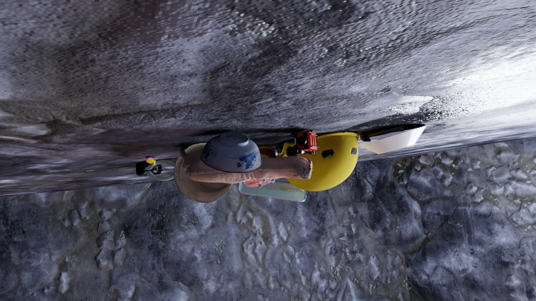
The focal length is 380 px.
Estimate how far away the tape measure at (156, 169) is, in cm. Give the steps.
Edges: (135, 169), (162, 169)
Physical size across the line of sight ≈ 8.2 cm
Apparent size = 162 - 135 = 27 px
Distance from the camera = focal length * physical size / apparent size = 380 * 8.2 / 27 = 115.4 cm
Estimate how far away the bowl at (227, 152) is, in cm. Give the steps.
Edges: (200, 156), (260, 155)
Physical size across the line of sight ≈ 11.1 cm
Apparent size = sqrt((260 - 200)^2 + (156 - 155)^2) = 60 px
Distance from the camera = focal length * physical size / apparent size = 380 * 11.1 / 60 = 70.3 cm
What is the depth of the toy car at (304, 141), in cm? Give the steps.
Edges: (294, 142), (317, 142)
Physical size across the line of sight ≈ 4.8 cm
Apparent size = 317 - 294 = 23 px
Distance from the camera = focal length * physical size / apparent size = 380 * 4.8 / 23 = 79.3 cm
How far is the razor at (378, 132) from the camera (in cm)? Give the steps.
Edges: (360, 138), (403, 127)
Physical size across the line of sight ≈ 11.0 cm
Apparent size = sqrt((403 - 360)^2 + (138 - 127)^2) = 44 px
Distance from the camera = focal length * physical size / apparent size = 380 * 11.0 / 44 = 95.0 cm
